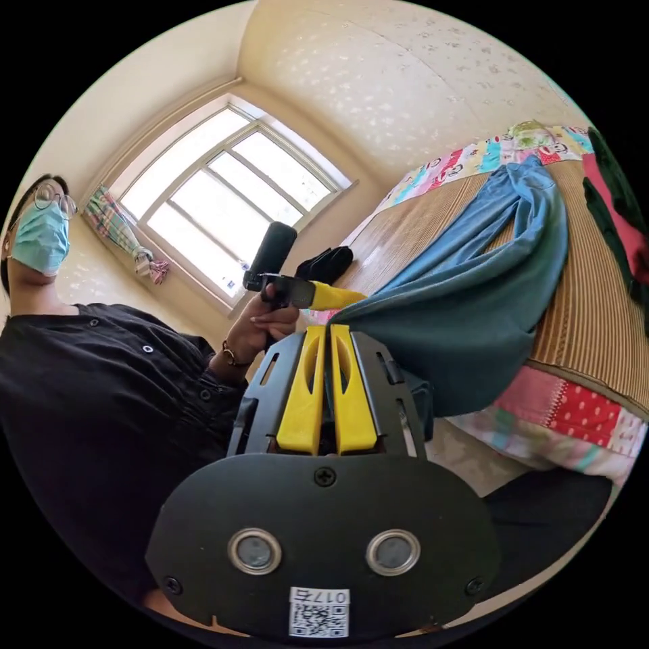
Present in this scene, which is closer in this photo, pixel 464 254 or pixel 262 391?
pixel 262 391

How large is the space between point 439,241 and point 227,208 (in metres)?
1.650

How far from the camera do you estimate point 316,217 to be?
1388mm

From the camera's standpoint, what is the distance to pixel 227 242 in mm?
1355

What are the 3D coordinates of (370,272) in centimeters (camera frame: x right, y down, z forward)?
(14.8, -19.2, 58.6)

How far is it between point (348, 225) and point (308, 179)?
0.650 metres

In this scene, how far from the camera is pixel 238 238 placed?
1376 mm

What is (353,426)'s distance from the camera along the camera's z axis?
6.4 cm

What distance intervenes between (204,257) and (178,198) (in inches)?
26.51

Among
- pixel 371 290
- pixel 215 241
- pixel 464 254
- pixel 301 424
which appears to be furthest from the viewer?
pixel 215 241

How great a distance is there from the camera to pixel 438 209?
493 millimetres

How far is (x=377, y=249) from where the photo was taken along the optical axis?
0.664 meters

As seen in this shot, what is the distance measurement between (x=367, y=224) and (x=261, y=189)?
1.064m

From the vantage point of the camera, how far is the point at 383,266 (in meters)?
0.543

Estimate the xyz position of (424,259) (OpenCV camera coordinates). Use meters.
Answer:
(0.235, -0.171, 0.395)

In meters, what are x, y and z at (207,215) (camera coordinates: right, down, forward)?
(-0.997, -0.979, 1.254)

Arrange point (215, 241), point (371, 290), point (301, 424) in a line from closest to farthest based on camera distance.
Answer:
point (301, 424), point (371, 290), point (215, 241)

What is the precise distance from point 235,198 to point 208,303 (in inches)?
36.63

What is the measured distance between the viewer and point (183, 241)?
4.023 feet

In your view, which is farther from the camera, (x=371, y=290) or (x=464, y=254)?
(x=371, y=290)

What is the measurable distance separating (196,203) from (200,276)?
2.234 feet

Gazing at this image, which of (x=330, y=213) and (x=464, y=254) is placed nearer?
(x=464, y=254)

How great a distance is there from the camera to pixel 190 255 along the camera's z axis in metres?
1.273
